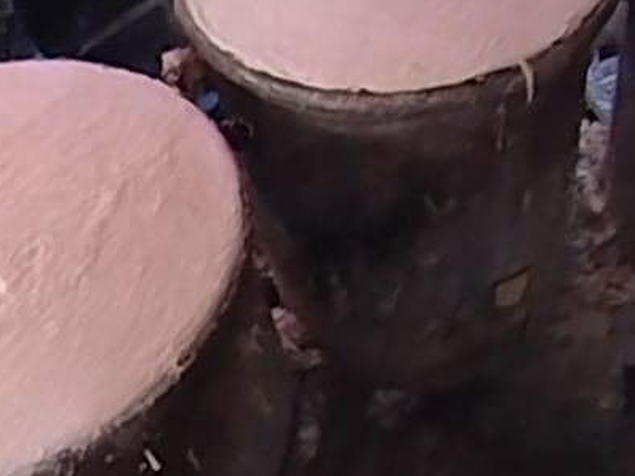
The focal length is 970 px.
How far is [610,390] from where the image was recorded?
4.153 ft

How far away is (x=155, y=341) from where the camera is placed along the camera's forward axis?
64.1 centimetres

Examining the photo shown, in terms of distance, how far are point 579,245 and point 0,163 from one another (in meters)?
0.74

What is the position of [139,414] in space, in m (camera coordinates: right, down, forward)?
(-0.111, 0.112, 0.620)

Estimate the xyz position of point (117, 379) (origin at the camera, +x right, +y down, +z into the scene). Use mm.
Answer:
(-126, 90, 623)

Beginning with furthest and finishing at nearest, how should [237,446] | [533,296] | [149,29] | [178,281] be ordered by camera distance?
[149,29] → [533,296] → [237,446] → [178,281]

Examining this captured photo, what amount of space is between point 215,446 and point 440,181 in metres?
0.29

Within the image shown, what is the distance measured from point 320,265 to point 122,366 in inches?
15.92

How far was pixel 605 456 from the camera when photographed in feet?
4.47

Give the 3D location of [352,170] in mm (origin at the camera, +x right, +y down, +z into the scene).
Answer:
(30, -58, 822)

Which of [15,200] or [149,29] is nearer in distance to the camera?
[15,200]

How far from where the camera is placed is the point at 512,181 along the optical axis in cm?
88.2

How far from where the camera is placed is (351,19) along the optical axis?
793 mm

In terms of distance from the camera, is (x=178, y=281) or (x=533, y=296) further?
(x=533, y=296)

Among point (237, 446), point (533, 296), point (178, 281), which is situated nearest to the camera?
point (178, 281)

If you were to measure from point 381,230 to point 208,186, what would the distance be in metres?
0.21

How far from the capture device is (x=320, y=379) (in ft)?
3.71

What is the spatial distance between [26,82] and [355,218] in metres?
0.30

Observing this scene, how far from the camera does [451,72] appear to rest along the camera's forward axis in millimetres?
741

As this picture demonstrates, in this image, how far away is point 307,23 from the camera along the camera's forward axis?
0.80 m

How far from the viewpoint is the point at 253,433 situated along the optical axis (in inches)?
31.46

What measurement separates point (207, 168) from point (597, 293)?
61.8 cm
